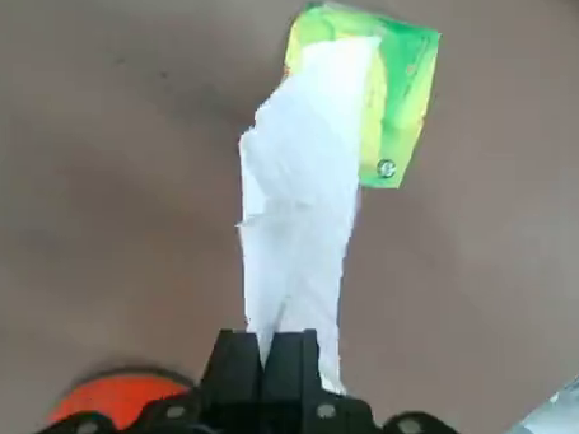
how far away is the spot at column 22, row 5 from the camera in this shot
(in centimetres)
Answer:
37.6 centimetres
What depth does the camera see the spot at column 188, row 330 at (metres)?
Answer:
0.495 metres
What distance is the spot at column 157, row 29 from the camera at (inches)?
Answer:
15.3 inches
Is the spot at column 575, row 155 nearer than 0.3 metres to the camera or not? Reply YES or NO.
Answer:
NO
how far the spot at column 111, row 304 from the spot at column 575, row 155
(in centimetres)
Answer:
46.6 centimetres
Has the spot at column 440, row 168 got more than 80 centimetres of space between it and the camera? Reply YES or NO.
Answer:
NO
